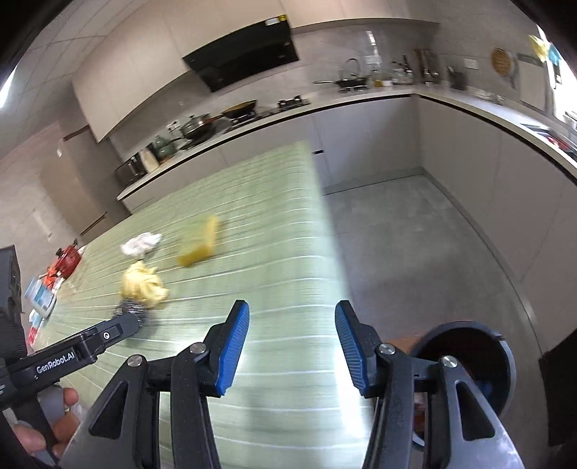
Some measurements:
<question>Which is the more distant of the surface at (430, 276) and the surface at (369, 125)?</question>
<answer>the surface at (369, 125)</answer>
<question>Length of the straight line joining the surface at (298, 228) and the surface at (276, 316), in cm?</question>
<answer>approximately 13.2 cm</answer>
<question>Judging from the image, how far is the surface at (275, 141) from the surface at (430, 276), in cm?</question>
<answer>approximately 141.9 cm</answer>
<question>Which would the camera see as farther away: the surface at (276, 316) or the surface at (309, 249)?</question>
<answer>the surface at (309, 249)</answer>
